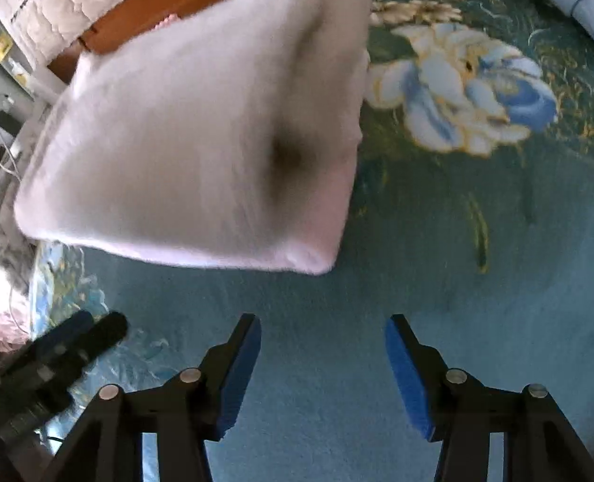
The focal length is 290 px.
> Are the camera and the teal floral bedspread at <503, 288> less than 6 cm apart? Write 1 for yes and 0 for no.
0
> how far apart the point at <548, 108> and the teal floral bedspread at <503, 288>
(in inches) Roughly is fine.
7 in.
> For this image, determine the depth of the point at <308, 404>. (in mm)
151 mm.
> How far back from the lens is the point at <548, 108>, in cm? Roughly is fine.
16 cm.
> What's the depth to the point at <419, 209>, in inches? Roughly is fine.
7 in.
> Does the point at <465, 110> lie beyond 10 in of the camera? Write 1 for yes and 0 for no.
0
